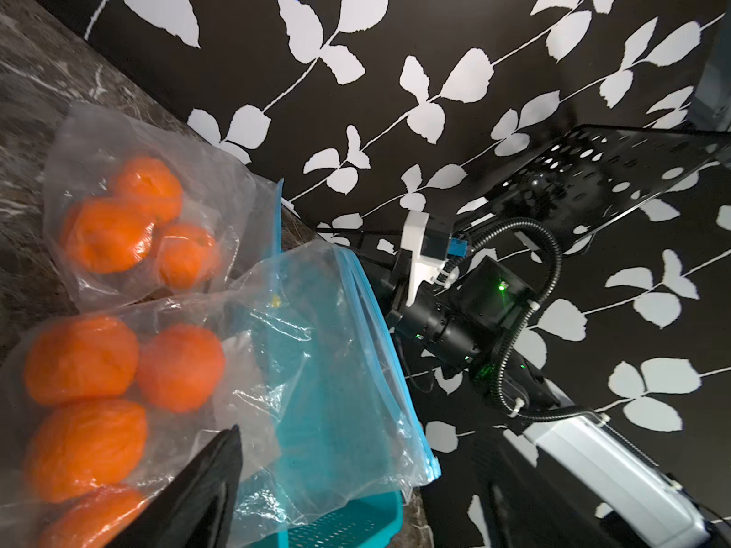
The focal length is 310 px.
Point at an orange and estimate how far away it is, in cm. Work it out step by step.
Position in the image: (84, 451)
Opposite edges: (72, 403), (98, 487)
Size in pixels = sqrt((98 - 72)**2 + (487 - 403)**2) = 88 px
Physical size ~ 5.6 cm
Depth = focal length * physical size / size in pixels = 310 * 5.6 / 88 = 19.7 cm
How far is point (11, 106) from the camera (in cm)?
31.2
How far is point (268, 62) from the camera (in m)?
0.52
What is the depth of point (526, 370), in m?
0.34
